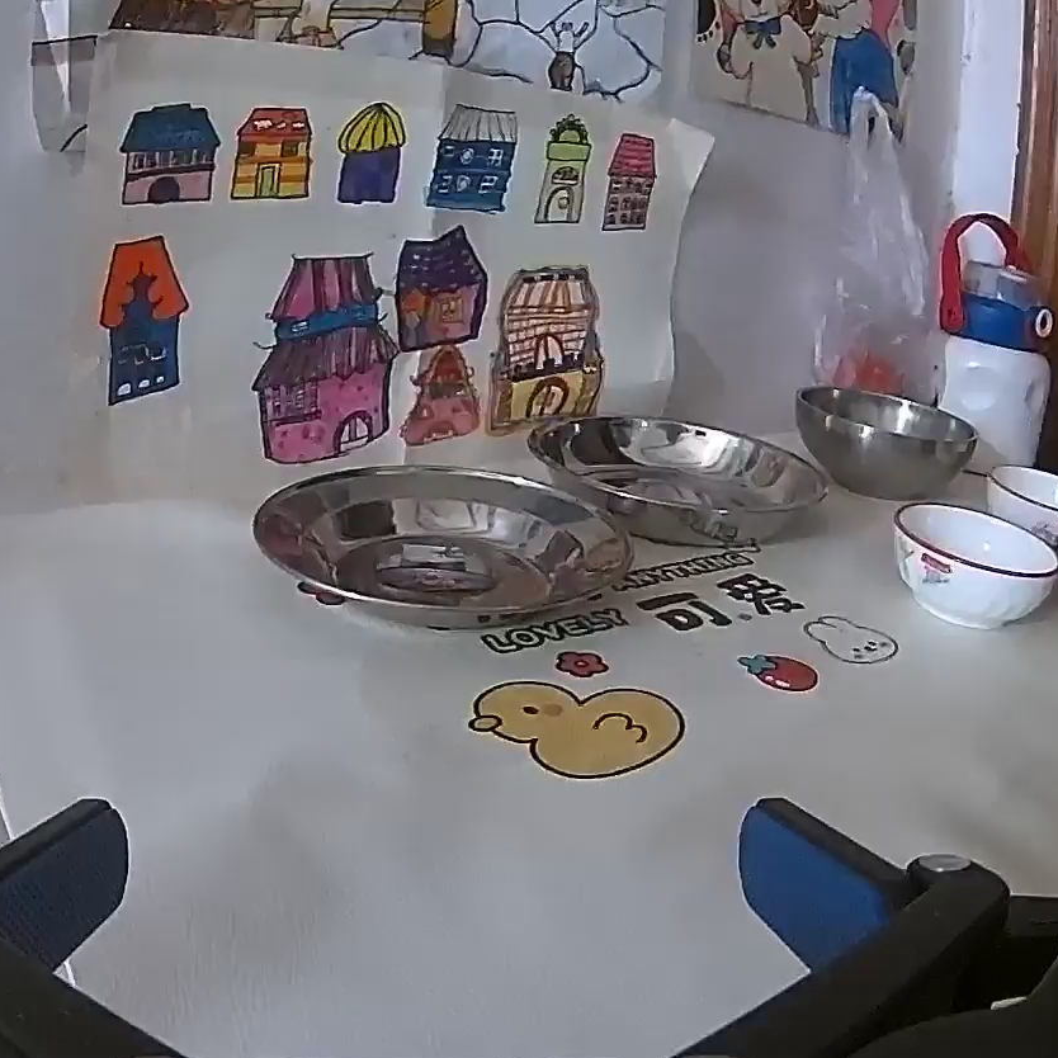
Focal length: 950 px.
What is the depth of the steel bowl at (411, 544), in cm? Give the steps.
Real span ≈ 15.9 cm
Edge pixels: (256, 541), (631, 553)
Span in pixels = √((631 − 256)² + (553 − 541)²) = 375 px
Distance = focal length × real span / span in pixels = 950 × 15.9 / 375 = 40.3 cm
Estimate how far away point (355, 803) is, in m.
0.271
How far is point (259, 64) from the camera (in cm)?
41.8
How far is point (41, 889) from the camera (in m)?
0.105
